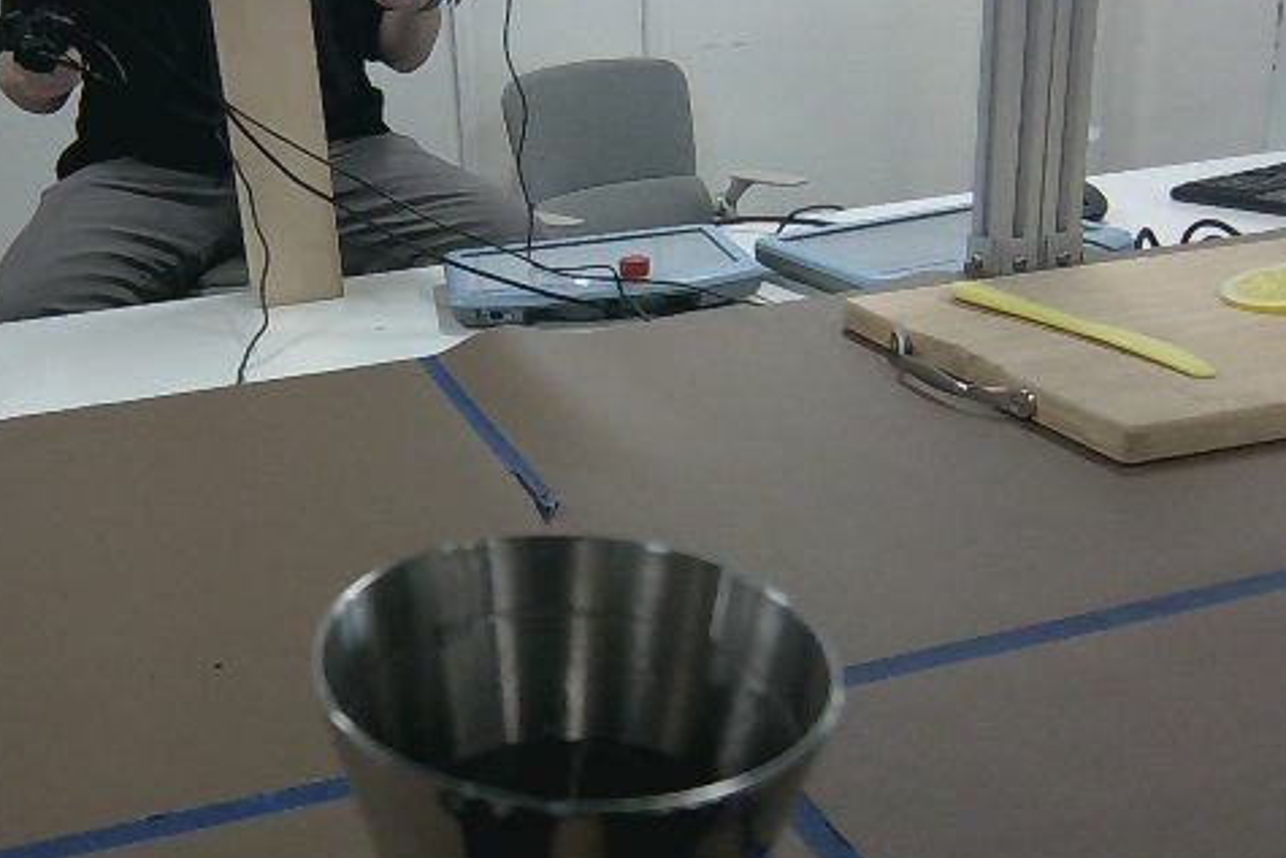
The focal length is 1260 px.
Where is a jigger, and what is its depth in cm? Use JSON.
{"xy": [572, 745], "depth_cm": 19.5}
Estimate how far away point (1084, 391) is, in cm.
55.7
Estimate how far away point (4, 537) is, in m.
0.55
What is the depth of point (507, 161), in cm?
269.7
